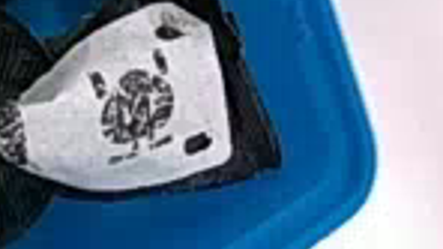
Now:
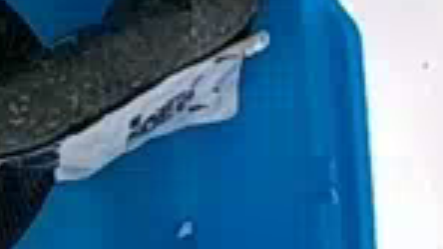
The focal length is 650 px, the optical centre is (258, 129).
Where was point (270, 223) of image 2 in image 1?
[261, 84]
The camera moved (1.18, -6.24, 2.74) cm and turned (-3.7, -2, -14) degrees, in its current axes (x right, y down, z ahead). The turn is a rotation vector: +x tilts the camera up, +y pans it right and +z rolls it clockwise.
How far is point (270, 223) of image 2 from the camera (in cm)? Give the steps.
Match in image 1: (261, 84)
Lens distortion: small
Corrected for the turn = (261, 84) rotated by (3.7, 2, 14) degrees = (300, 47)
Disparity in y = 47 - 223 = -176 px
Pixels from centre = 47 - 129 = -82 px
Depth = (focal length · move down - pixels from centre · move ahead) / disparity = (650 · (-6.24) - (-82) · 2.74) / (-176) = (-4056 - (-224.68)) / (-176) = -3831.32 / (-176) = 21.8 cm
